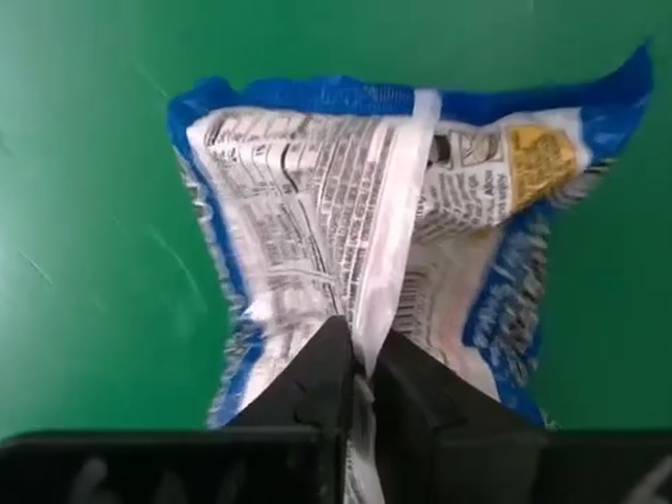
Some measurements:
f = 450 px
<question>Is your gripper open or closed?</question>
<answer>Closed on the packet's seam</answer>
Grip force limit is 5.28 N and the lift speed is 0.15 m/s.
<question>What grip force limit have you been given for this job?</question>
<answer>The grip force limit is 5.28 N.</answer>
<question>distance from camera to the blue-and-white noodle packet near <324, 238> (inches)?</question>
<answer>4.2</answer>
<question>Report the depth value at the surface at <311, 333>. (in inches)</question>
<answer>4.8</answer>
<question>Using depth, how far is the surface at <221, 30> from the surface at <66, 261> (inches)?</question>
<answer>4.1</answer>
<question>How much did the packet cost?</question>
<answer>Can't tell from the photo</answer>
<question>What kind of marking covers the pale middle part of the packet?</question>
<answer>Small dark printed text</answer>
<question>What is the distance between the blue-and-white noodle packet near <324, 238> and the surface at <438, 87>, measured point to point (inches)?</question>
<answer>2.5</answer>
